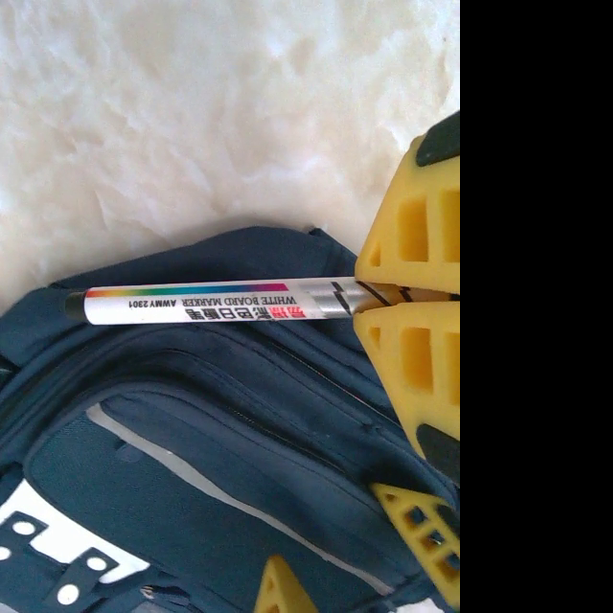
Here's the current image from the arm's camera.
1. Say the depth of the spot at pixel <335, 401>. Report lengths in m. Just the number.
0.177
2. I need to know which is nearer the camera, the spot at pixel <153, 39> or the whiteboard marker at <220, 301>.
whiteboard marker at <220, 301>
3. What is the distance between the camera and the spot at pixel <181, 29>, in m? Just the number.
0.171
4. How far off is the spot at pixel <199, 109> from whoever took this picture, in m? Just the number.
0.185
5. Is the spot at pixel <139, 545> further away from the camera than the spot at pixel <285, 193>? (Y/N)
Y
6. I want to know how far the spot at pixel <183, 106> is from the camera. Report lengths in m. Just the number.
0.185
